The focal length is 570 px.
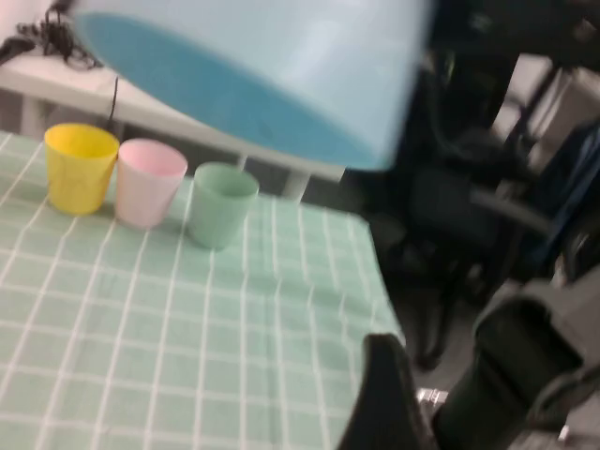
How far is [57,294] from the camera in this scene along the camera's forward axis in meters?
0.555

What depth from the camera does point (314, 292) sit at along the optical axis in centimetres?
69.2

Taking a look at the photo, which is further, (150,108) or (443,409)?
(150,108)

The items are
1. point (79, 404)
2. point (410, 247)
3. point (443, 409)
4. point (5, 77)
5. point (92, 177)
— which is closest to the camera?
point (79, 404)

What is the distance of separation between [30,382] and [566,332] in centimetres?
42.3

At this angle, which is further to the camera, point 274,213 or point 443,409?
point 274,213

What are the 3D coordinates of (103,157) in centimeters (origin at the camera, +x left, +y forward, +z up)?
(23.4, 67.6, 8.7)

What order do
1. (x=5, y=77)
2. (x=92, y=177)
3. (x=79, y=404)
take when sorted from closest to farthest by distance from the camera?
(x=79, y=404)
(x=92, y=177)
(x=5, y=77)

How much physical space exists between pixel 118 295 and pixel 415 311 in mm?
1420

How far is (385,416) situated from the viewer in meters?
0.082

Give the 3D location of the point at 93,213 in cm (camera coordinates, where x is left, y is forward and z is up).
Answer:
(24.6, 67.5, 2.1)

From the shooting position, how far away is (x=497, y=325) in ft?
1.486

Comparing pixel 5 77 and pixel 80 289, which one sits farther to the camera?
pixel 5 77

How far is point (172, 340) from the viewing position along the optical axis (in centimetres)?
55.6

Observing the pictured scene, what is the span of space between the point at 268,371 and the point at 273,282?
141 millimetres

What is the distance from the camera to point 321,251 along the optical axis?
775mm

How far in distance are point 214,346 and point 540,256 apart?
133.6cm

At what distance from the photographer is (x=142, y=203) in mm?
656

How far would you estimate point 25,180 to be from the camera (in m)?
0.686

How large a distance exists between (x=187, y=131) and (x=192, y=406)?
57.2 cm

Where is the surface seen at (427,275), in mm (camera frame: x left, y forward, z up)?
(-423, 1923, -149)

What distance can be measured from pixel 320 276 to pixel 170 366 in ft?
0.829

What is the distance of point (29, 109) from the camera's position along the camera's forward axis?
40.03 inches
